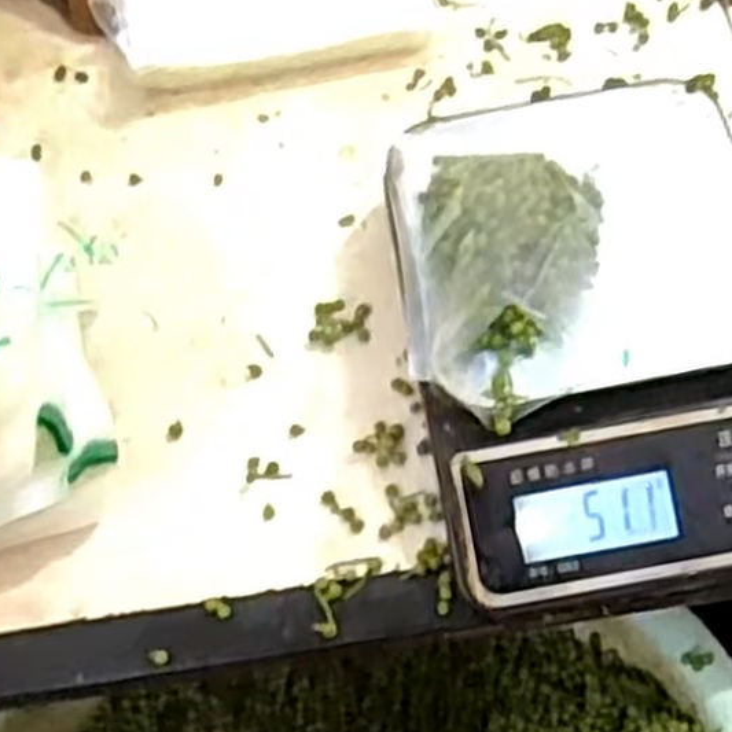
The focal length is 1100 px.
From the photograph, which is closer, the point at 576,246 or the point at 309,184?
the point at 576,246

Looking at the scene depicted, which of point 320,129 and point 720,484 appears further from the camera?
point 320,129

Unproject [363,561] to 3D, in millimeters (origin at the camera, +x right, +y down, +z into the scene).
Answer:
(-1, 78, 436)

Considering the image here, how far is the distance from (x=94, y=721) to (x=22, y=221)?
10.35 inches

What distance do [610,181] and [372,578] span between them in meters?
0.189

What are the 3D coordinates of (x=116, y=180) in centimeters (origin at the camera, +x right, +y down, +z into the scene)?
(-12.2, -9.1, 54.9)

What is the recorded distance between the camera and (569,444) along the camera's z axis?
419 mm

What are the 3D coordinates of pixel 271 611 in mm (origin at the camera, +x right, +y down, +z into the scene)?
(-37, 97, 431)

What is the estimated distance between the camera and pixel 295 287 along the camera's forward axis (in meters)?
0.506

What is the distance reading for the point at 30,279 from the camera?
16.91 inches

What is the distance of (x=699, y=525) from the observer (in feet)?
1.357

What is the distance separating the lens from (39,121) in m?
0.575

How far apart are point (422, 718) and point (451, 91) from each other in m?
0.319

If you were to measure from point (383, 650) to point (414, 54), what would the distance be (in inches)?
12.30

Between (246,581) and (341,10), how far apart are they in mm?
308

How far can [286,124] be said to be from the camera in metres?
0.558

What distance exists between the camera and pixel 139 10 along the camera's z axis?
562 mm

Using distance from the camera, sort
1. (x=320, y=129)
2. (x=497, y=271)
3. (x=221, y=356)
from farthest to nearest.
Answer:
1. (x=320, y=129)
2. (x=221, y=356)
3. (x=497, y=271)

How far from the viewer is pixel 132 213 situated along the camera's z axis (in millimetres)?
536

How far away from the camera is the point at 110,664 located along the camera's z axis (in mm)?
431

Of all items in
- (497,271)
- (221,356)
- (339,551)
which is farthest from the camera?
(221,356)

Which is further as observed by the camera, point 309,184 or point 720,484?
point 309,184

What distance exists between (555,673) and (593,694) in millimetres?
31
